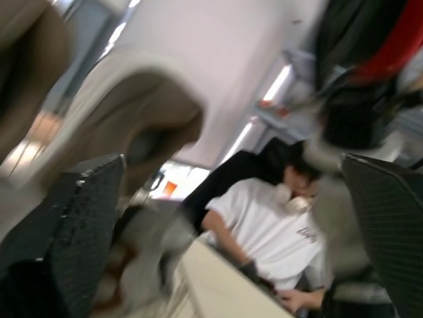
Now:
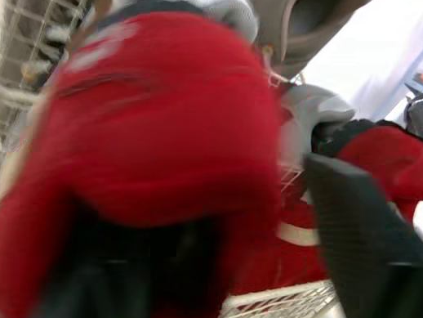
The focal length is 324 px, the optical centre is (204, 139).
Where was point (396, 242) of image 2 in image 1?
on the gripper
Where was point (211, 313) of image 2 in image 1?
out of view
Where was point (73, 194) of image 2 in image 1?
on the gripper
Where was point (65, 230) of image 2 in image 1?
out of view
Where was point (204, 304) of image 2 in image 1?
out of view
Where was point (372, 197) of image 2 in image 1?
on the gripper
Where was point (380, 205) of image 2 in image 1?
on the gripper
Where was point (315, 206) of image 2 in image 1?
on the gripper
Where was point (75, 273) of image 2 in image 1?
on the gripper
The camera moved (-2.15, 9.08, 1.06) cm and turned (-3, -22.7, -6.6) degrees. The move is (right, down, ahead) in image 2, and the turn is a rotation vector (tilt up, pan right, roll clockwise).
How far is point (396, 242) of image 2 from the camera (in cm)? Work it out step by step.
Same point in image 1: it moves with the camera, so can't triangulate
Estimated depth ≈ 6.1 cm
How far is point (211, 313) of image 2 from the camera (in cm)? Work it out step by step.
Same point in image 1: out of view, so can't triangulate
Estimated depth ≈ 6.8 cm
